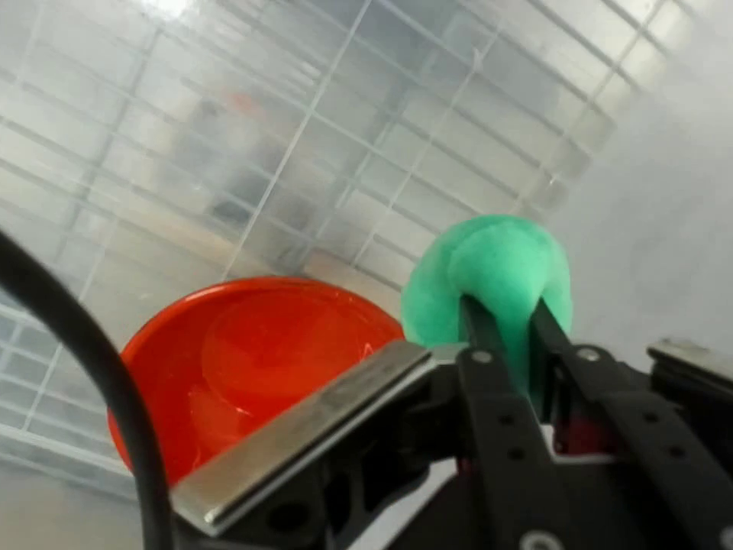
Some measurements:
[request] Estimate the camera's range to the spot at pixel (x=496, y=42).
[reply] About 265 millimeters.
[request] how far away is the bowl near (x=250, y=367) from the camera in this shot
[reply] About 328 millimeters.
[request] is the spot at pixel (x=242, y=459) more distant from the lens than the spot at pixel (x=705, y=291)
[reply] No.
